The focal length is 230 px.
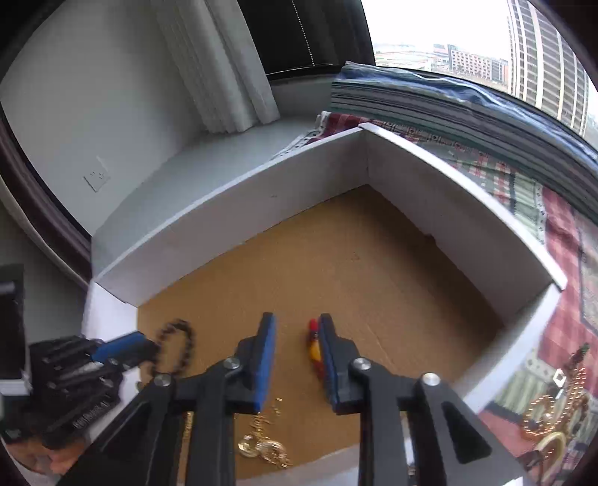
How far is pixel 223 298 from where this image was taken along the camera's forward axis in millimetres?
289

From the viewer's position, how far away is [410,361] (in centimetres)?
18.5

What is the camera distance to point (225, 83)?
52.9 cm

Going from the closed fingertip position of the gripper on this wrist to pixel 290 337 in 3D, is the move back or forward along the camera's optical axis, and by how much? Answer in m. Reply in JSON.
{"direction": "forward", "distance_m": 0.107}

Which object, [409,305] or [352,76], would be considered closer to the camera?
[409,305]

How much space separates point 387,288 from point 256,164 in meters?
0.408

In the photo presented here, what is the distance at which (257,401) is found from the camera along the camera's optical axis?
0.239 feet

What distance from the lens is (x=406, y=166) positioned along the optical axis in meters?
0.233

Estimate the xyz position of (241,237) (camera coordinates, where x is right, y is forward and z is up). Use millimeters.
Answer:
(-79, 331, 31)

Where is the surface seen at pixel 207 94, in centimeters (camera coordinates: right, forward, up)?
(-30.3, 59.8, 56.8)

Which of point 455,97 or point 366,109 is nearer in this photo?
point 455,97

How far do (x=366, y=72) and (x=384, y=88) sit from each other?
8.9cm

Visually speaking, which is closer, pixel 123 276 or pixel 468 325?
pixel 468 325

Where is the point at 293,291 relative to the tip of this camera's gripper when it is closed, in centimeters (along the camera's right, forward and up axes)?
(-0.3, 13.9, -0.2)

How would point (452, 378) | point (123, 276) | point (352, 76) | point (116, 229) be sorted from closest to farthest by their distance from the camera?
1. point (452, 378)
2. point (123, 276)
3. point (352, 76)
4. point (116, 229)

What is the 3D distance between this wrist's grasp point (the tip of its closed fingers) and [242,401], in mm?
64

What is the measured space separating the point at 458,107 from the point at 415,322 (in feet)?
1.408

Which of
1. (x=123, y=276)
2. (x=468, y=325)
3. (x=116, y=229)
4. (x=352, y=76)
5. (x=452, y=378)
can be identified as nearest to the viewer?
(x=452, y=378)

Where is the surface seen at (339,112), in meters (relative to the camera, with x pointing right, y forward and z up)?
(0.114, 0.492, 0.372)

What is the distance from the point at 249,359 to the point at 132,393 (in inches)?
11.03

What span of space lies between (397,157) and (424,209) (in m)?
0.070

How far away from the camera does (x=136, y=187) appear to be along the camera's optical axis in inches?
28.78

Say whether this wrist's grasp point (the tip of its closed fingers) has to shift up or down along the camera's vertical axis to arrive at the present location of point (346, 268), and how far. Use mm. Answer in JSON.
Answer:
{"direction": "up", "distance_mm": 24}

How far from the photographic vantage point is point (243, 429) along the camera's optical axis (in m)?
0.184

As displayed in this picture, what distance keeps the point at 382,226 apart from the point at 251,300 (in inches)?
7.62

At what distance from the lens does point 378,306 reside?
0.229m

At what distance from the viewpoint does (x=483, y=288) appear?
0.189 metres
